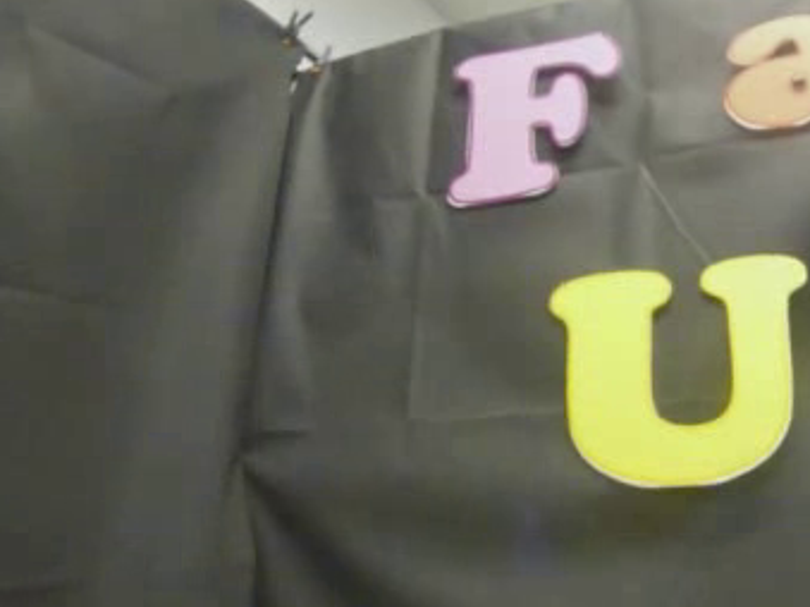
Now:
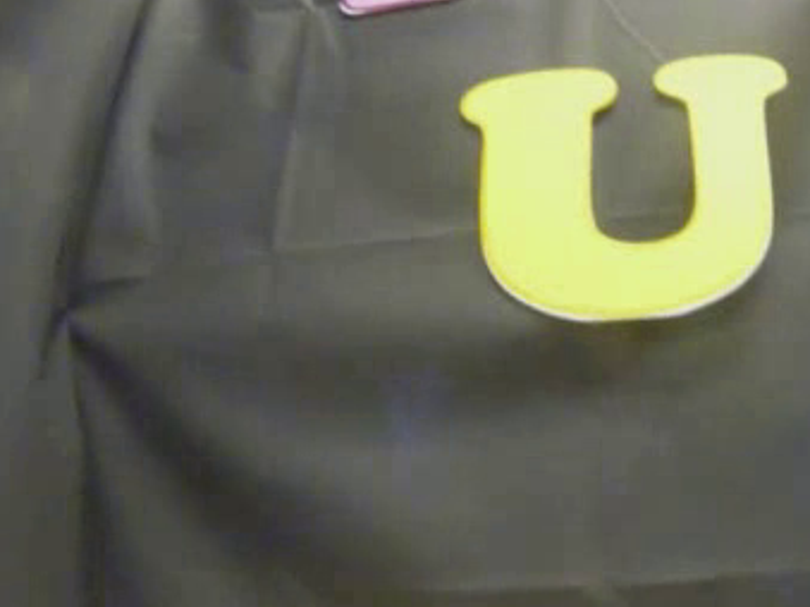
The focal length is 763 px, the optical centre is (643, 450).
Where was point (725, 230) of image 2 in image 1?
[756, 414]
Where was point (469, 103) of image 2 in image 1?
[555, 301]
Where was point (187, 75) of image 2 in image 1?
[325, 253]
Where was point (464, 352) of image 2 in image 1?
[556, 502]
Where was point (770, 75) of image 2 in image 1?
[793, 272]
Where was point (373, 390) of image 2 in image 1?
[487, 531]
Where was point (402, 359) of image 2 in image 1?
[509, 508]
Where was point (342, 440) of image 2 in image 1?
[463, 568]
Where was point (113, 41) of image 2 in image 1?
[258, 221]
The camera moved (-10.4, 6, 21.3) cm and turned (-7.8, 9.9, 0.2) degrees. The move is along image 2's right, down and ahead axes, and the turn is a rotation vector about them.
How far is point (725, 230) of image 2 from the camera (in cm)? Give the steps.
Match in image 1: (756, 414)
Lens distortion: too large to triangulate
Estimated depth: about 74.4 cm
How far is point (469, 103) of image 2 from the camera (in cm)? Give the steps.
Match in image 1: (555, 301)
Lens distortion: too large to triangulate
Estimated depth: about 75.4 cm
